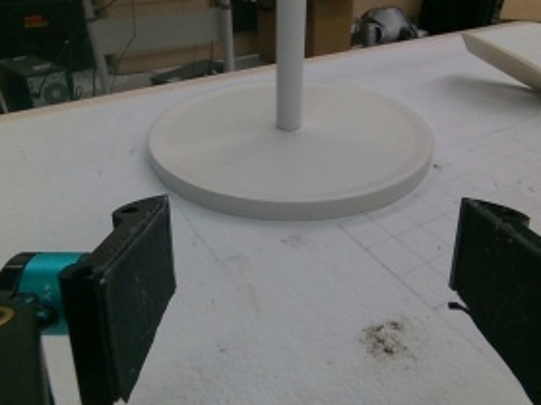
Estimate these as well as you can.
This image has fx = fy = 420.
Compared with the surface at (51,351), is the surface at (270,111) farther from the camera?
Yes.
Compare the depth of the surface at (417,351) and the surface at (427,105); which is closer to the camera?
The surface at (417,351).
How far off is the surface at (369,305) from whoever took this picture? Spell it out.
Nineteen centimetres.
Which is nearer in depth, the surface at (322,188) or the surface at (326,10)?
The surface at (322,188).
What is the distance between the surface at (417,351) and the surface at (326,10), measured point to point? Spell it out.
Two hundred twenty-six centimetres.
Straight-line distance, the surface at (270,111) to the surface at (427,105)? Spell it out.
Fifteen centimetres.
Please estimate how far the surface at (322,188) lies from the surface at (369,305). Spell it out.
Eight centimetres.
